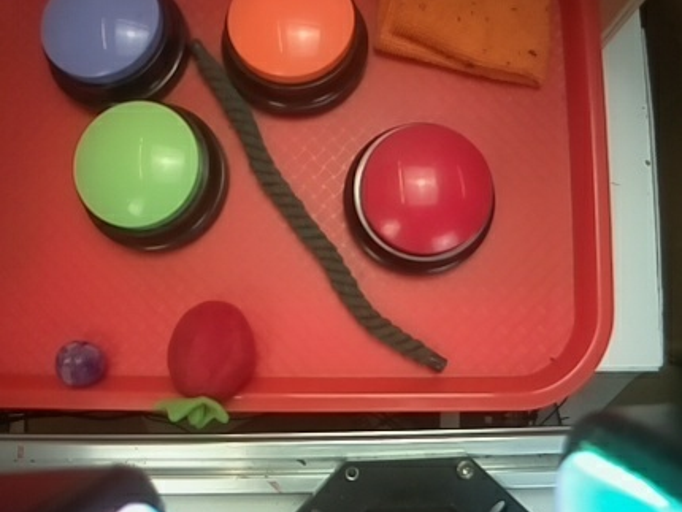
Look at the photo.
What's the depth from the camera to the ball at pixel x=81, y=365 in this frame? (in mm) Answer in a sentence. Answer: In this image, the depth of the ball at pixel x=81, y=365 is roughly 284 millimeters.
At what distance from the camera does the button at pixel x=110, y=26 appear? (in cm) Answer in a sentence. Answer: The distance between the lens and the button at pixel x=110, y=26 is 30.8 centimeters.
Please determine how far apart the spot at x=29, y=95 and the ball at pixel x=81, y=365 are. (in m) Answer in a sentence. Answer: The spot at x=29, y=95 and the ball at pixel x=81, y=365 sit about 0.177 meters from each other.
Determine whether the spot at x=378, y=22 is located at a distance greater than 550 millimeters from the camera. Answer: No.
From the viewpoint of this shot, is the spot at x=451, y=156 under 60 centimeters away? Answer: Yes.
